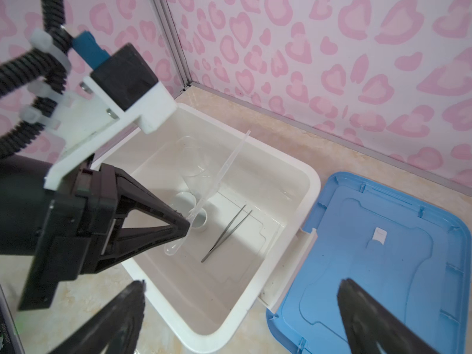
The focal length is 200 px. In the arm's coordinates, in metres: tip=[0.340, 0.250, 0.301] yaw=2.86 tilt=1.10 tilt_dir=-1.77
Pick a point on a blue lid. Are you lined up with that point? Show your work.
Blue lid: pixel (412, 268)
Going straight down, the gripper lands at: (264, 318)
Gap right in the image: about 0.253 m
Gap up in the image: about 0.063 m
Image right, in the arm's axes = (cos(yaw), sin(yaw)) = (cos(2.86), sin(2.86)) = (-0.961, 0.278)
Image up, in the arm's axes = (-sin(yaw), cos(yaw)) = (-0.278, -0.961)
Move = gap right * image right + gap up * image up = 0.253 * (-0.961, 0.278) + 0.063 * (-0.278, -0.961) = (-0.261, 0.010) m
New position = tip + move = (0.340, 0.250) + (-0.261, 0.010) = (0.079, 0.260) m
Distance to move = sqrt((-0.261)^2 + 0.010^2) = 0.261 m
Lined up (within 0.02 m)? 0.261 >= 0.02, so no
